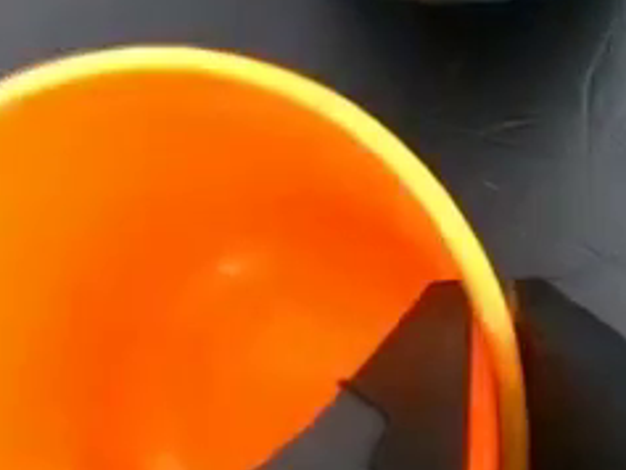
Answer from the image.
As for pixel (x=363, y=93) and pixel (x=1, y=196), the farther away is pixel (x=363, y=93).
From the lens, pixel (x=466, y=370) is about 7.9 cm away.
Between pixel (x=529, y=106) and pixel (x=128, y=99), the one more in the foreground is pixel (x=128, y=99).
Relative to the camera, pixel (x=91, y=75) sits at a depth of 11.0 cm.
